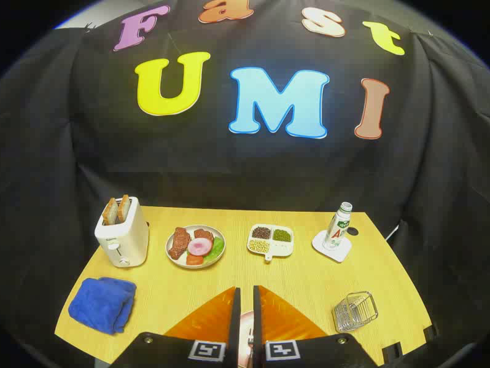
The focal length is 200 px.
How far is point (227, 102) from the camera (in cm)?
58.6
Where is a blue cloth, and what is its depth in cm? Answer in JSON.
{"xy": [108, 306], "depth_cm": 30.4}
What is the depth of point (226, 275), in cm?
53.8
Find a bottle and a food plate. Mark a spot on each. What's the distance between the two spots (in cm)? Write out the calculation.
Bottle: at (340, 222), depth ≈ 59.5 cm
Food plate: at (280, 248), depth ≈ 63.5 cm
Gap across the image ≈ 21.8 cm
Depth gap = 63.5 − 59.5 = 4.0 cm
Total distance = √(gap across the image² + depth gap²) = √(21.8² + 4.0²) = 22.2 cm
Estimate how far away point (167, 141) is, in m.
0.65
